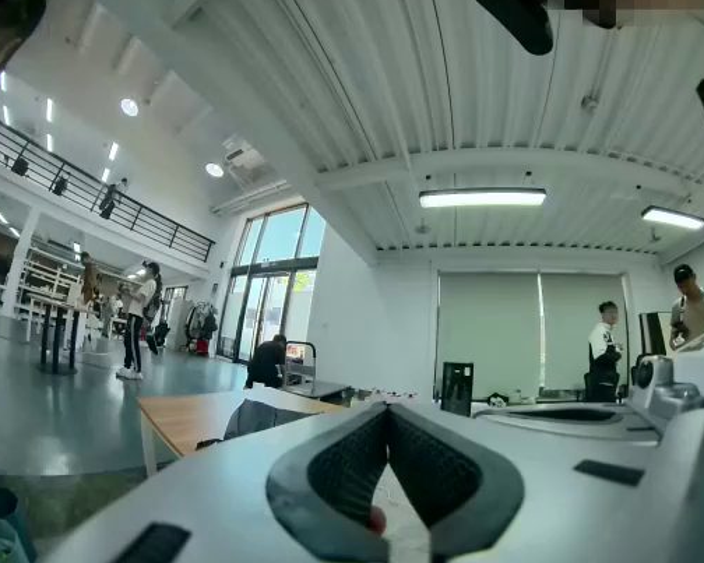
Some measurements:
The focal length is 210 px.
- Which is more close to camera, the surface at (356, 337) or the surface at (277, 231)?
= surface at (356, 337)
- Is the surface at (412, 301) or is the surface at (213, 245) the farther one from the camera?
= surface at (213, 245)
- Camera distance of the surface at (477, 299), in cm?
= 311
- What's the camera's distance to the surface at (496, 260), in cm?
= 299
